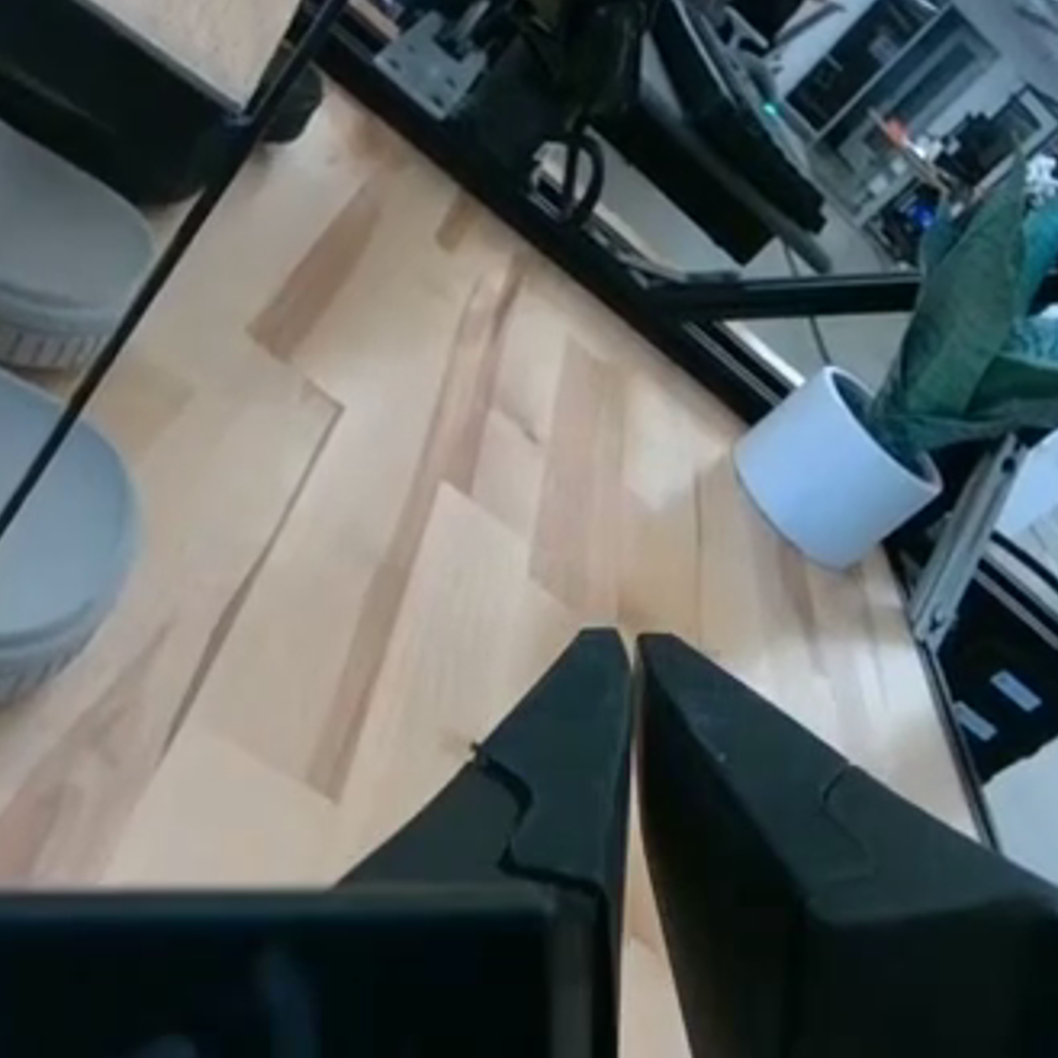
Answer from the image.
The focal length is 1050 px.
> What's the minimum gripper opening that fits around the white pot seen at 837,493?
89 mm
